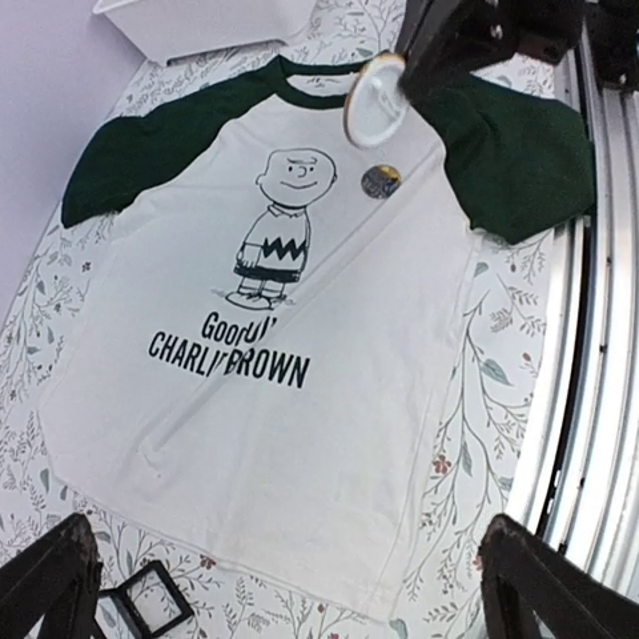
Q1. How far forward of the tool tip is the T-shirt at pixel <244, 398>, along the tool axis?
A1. Estimated 11.8 inches.

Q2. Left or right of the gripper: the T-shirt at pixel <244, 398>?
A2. For the T-shirt at pixel <244, 398>, it's left.

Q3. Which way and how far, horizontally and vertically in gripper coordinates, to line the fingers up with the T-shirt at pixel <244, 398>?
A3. The gripper should go 1.7 inches left and 6.8 inches down.

